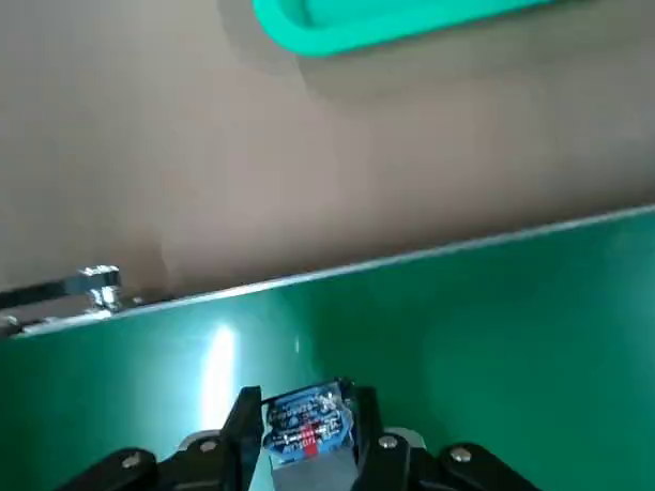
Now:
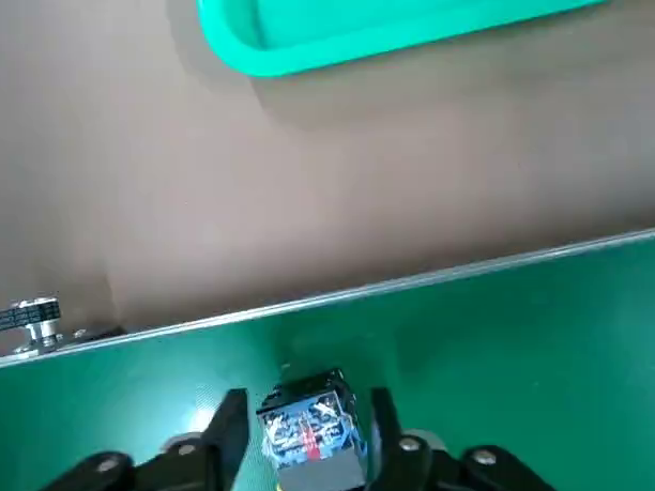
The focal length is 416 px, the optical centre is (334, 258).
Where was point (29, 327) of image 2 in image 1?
[93, 292]
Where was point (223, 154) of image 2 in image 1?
[269, 131]
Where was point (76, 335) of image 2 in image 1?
[134, 300]
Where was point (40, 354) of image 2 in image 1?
[111, 315]
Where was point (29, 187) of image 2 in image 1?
[86, 164]
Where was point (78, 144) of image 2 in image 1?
[132, 123]
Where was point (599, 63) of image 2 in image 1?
[641, 37]
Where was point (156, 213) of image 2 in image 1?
[206, 188]
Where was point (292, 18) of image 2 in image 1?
out of view
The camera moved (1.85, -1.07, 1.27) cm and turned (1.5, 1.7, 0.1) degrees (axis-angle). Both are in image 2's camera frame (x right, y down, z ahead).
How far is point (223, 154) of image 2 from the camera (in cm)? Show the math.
Same point in image 1: (269, 131)
Lens distortion: small
Corrected for the turn = (269, 131) rotated by (-1.5, -1.7, -0.1) degrees = (257, 142)
Shift in x = 257 − 223 = 34 px
Pixels from centre = 257 − 334 = -77 px
Depth = (focal length × move right − pixels from centre × move ahead) / shift = (416 × 1.85 − (-77) × 1.27) / 34 = (769.6 − (-97.79)) / 34 = 867.39 / 34 = 25.5 cm
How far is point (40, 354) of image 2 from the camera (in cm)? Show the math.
Same point in image 1: (111, 315)
Lens distortion: small
Corrected for the turn = (111, 315) rotated by (-1.5, -1.7, -0.1) degrees = (94, 328)
Shift in x = 94 − 40 = 54 px
Pixels from centre = 94 − 334 = -240 px
Depth = (focal length × move right − pixels from centre × move ahead) / shift = (416 × 1.85 − (-240) × 1.27) / 54 = (769.6 − (-304.8)) / 54 = 1074.4 / 54 = 19.9 cm
